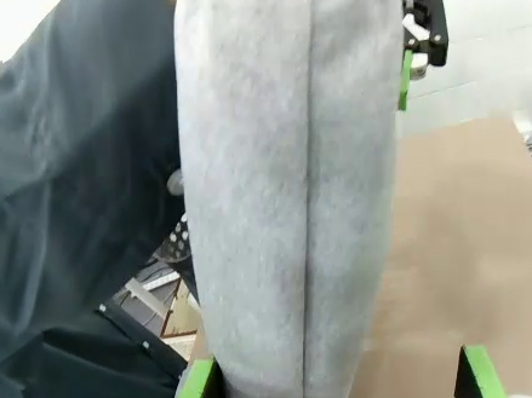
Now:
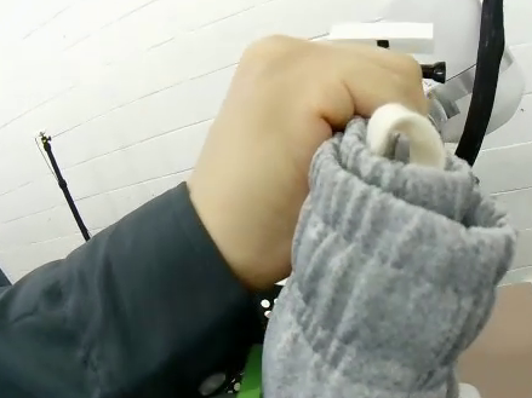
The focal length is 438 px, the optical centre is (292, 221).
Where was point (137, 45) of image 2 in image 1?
out of view
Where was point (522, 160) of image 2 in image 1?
[491, 5]
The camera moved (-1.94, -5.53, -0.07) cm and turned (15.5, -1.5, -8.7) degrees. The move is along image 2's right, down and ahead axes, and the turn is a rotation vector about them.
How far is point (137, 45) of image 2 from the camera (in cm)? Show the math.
In image 1: out of view, so can't triangulate
Depth by eye ≈ 168.2 cm
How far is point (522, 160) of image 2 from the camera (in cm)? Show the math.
In image 1: (491, 5)
Lens distortion: too large to triangulate
Depth by eye ≈ 150.7 cm
